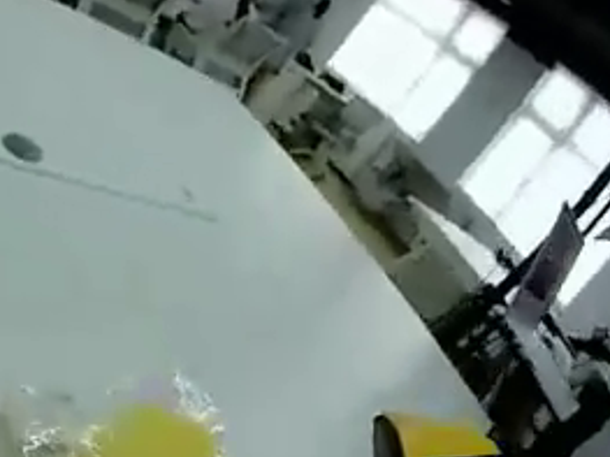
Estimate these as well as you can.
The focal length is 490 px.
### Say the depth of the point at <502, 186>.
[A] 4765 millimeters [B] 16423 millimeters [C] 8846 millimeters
[A]

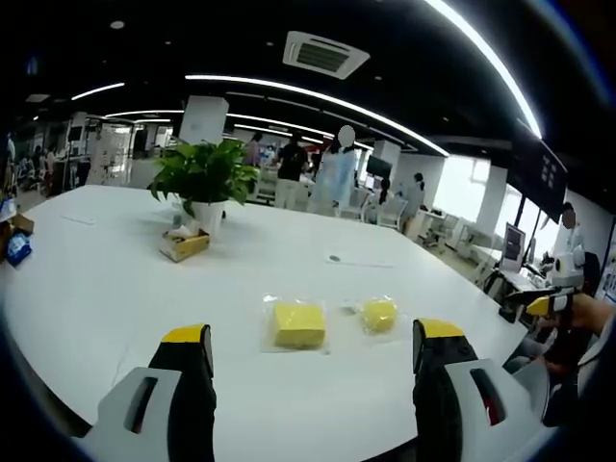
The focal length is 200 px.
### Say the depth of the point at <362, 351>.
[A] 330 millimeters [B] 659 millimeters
[A]

